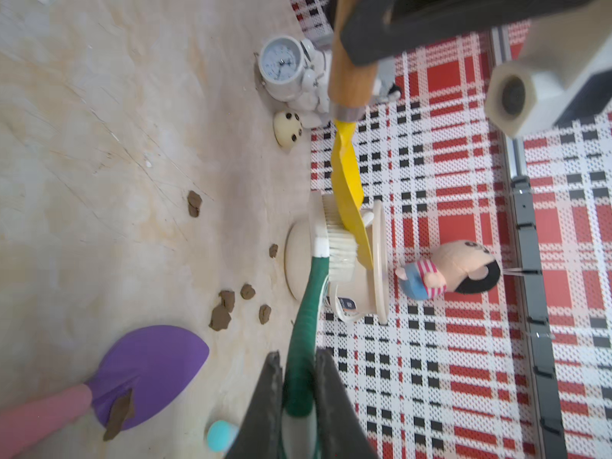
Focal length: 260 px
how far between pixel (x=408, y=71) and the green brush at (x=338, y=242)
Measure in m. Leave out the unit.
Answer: 0.699
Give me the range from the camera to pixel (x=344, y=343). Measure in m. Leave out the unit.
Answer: 0.664
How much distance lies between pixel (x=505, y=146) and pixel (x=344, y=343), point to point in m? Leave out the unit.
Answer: 0.553
